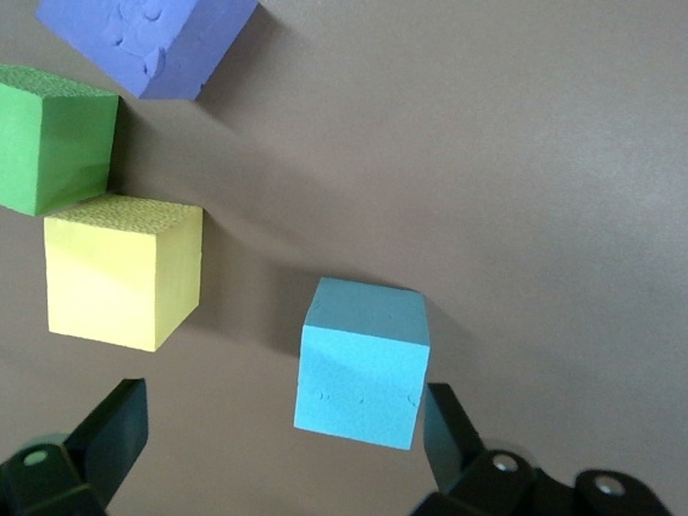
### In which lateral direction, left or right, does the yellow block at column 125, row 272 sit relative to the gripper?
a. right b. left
b.

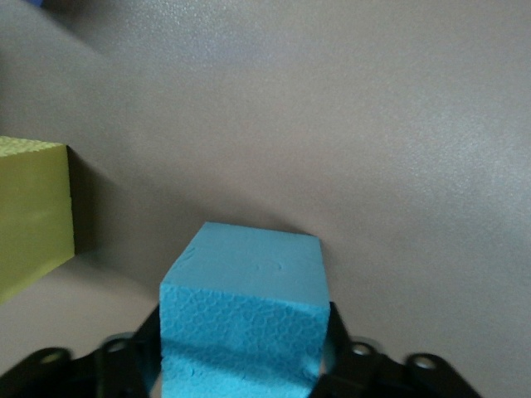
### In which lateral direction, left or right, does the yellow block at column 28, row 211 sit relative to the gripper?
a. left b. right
a.

